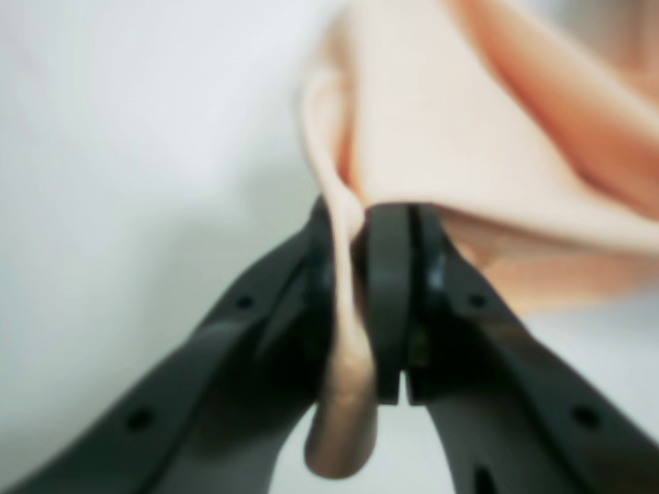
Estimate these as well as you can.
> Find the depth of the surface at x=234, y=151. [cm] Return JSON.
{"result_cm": 23.4}
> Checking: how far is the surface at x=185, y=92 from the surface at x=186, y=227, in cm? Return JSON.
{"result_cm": 6.7}
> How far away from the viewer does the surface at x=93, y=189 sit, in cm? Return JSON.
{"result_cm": 26.9}
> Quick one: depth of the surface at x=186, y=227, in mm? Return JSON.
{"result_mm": 240}
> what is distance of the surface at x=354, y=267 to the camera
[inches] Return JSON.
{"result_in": 4.0}
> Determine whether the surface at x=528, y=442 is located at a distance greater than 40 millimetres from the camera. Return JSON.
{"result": true}
